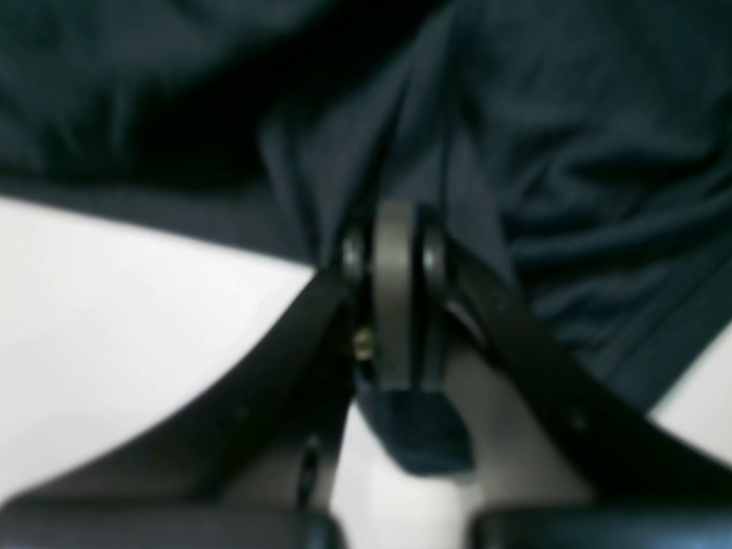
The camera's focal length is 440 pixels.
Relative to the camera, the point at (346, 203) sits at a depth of 0.136 m.
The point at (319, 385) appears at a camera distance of 0.075 m.
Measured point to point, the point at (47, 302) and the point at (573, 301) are 0.173 m apart.
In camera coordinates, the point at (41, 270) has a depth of 0.153 m.
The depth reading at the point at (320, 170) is 0.140 m.
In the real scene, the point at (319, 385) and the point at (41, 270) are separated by 0.126 m, point to point.
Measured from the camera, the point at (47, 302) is 0.152 m away.
